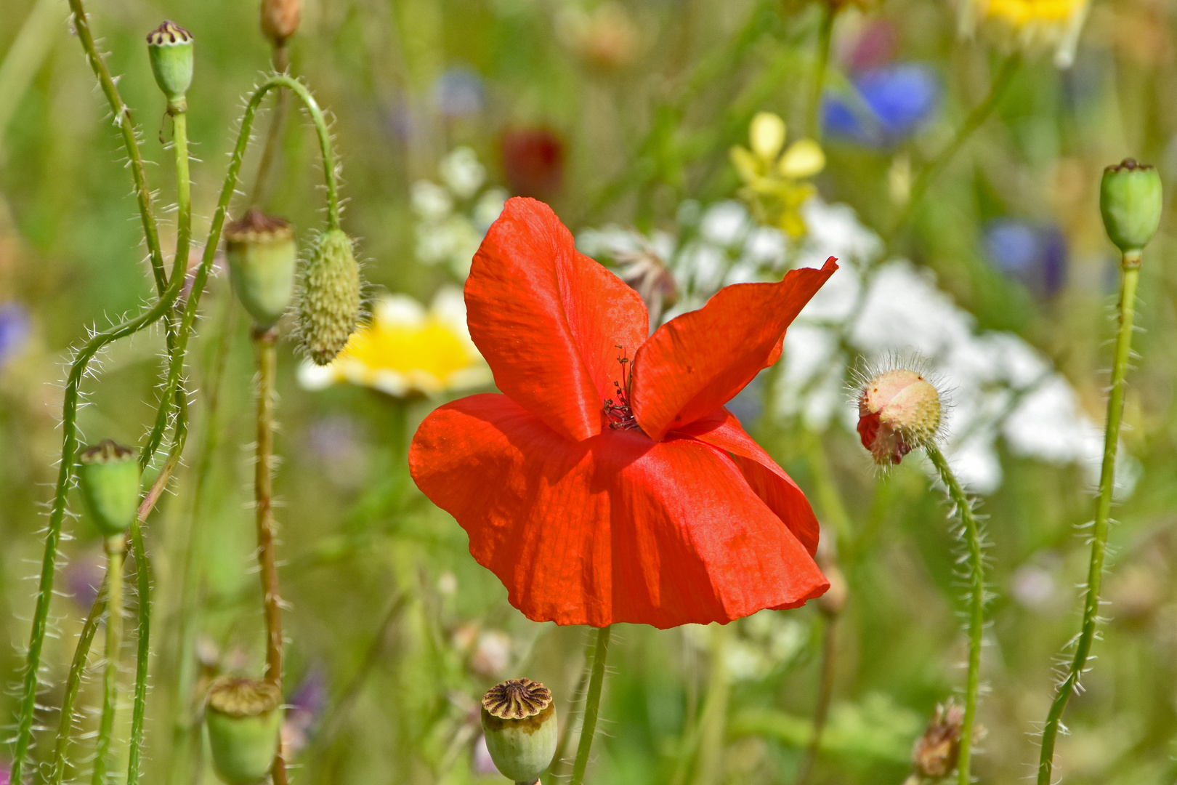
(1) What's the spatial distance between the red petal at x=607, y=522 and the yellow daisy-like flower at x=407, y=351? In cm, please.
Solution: 18.2 centimeters
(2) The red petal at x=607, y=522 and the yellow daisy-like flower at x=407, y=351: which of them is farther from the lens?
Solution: the yellow daisy-like flower
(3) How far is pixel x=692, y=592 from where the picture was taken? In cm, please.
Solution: 22.2 centimeters
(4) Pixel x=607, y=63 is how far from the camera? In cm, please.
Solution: 52.9 centimeters
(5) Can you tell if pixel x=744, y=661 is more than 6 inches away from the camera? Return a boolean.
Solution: true
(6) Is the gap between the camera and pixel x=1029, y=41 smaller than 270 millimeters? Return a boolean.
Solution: false
